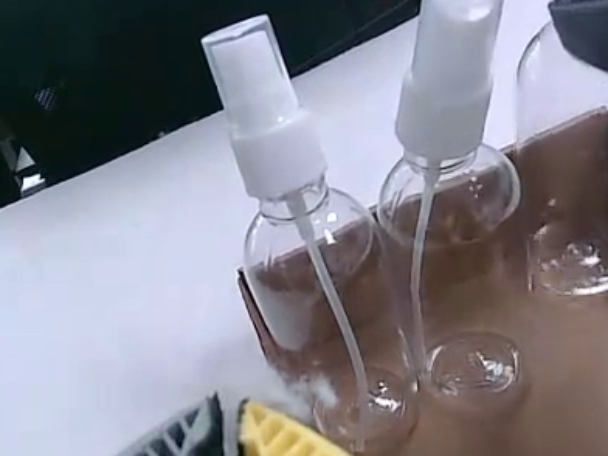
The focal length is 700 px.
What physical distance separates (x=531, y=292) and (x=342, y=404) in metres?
0.09

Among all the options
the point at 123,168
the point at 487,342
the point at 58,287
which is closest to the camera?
the point at 487,342

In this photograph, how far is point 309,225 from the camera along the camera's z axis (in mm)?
191

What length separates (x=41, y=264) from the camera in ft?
1.26

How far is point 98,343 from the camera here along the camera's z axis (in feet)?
1.05

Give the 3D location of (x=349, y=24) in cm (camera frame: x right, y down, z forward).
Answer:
(4.0, -18.0, 64.3)

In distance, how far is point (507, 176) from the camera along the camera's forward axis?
20.6cm

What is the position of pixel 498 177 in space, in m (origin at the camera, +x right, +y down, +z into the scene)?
(0.055, -0.014, 0.202)

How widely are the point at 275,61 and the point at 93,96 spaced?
499 millimetres

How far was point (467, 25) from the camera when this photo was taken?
0.17 metres

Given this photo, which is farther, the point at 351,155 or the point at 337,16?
the point at 337,16

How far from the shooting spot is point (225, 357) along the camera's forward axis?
292 mm

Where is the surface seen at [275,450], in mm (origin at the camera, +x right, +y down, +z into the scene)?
(-5, 39, 121)

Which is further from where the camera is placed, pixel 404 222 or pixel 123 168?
pixel 123 168

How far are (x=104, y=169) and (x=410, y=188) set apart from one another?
291 millimetres

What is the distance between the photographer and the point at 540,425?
234mm

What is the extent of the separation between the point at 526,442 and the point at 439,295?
6.5 cm

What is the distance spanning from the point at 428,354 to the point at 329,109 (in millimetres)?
206

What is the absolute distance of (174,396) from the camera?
28.3cm

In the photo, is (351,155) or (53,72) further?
(53,72)

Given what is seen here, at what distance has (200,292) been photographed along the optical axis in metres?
0.33

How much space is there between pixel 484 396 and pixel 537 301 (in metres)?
0.05

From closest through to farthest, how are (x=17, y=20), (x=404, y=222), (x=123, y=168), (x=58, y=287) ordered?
(x=404, y=222)
(x=58, y=287)
(x=123, y=168)
(x=17, y=20)
